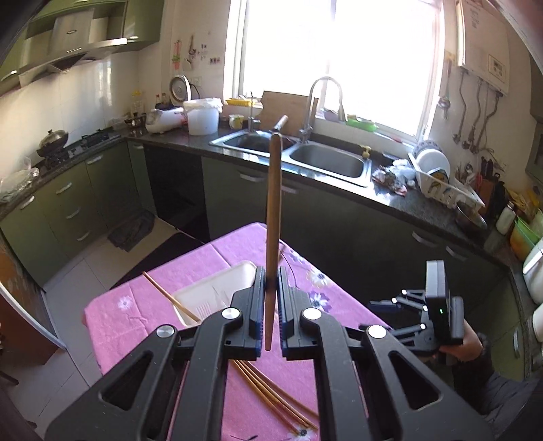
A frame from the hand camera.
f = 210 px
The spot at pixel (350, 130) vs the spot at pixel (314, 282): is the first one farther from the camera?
Yes.
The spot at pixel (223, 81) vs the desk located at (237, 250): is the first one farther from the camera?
Yes.
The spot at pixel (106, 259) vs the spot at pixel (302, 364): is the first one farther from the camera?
Yes.
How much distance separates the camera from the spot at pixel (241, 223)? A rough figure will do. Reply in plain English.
It's roughly 113 centimetres from the lens.
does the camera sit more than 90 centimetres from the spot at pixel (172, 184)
Yes.
